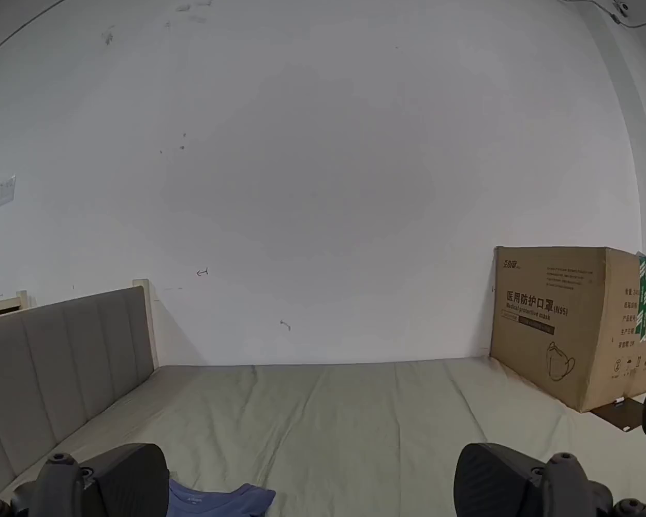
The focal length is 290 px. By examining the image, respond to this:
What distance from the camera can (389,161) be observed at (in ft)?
3.83

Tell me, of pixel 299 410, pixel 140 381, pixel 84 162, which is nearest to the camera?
pixel 299 410

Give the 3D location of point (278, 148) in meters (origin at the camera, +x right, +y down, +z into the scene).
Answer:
(-0.174, -0.451, 1.146)

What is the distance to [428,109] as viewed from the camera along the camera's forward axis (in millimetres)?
1176

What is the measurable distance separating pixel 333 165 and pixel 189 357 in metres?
0.99

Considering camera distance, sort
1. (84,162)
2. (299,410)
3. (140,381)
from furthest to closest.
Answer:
(84,162) → (140,381) → (299,410)

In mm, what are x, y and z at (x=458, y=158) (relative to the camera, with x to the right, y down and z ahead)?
(585, -456, 1179)

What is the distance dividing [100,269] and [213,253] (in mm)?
579

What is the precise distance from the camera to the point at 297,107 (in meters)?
1.15

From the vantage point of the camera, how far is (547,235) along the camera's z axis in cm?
118.2

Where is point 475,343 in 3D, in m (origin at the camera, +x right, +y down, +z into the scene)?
(0.695, 0.357, 1.175)

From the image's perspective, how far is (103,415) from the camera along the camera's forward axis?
2.010ft

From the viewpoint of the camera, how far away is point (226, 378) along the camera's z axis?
3.153 feet

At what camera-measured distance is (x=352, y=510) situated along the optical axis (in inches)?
14.25

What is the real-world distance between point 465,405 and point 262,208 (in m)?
0.99

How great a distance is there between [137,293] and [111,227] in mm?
382

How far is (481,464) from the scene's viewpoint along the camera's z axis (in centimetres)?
6.8

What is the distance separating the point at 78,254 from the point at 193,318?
0.69 metres

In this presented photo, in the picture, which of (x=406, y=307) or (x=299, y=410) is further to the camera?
(x=406, y=307)

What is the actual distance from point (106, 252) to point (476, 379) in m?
1.61

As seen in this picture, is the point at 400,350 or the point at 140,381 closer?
the point at 140,381

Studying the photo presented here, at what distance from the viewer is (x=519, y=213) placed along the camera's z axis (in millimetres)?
1184

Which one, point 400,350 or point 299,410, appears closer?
point 299,410
